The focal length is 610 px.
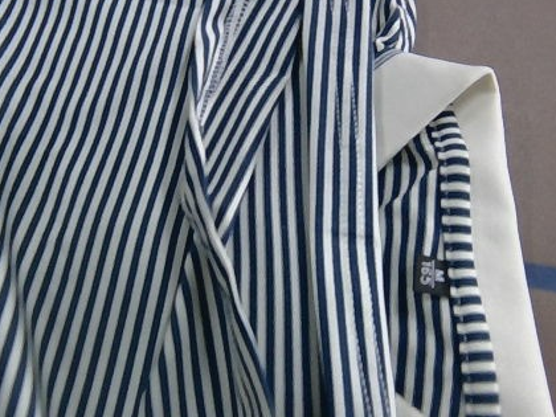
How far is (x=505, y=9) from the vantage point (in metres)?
0.295

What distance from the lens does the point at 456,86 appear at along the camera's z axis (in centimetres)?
25.1

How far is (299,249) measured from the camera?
229 mm

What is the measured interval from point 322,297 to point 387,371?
32 mm

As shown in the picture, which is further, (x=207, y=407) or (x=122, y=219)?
(x=122, y=219)

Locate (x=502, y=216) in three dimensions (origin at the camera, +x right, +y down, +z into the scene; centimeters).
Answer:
(8.5, 0.3, 24.0)

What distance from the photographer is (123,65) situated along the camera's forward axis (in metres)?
0.260

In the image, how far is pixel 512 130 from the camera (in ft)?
0.878

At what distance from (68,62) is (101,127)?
3.9cm

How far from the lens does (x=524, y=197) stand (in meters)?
0.254

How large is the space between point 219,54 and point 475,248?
0.421 feet

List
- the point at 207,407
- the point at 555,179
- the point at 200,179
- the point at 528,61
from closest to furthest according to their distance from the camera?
the point at 207,407
the point at 200,179
the point at 555,179
the point at 528,61

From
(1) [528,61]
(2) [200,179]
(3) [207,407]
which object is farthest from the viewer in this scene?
(1) [528,61]

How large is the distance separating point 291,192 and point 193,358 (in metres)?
0.073

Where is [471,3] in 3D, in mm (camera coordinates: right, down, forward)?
(92, -97, 296)

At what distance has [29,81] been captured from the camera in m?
0.256

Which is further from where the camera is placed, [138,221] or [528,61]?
[528,61]

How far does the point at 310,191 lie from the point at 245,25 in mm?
85

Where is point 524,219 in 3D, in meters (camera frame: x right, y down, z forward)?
(0.097, 0.004, 0.251)

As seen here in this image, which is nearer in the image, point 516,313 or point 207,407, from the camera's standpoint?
point 207,407

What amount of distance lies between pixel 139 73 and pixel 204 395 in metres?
0.137

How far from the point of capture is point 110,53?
263mm

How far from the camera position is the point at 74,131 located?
247 mm
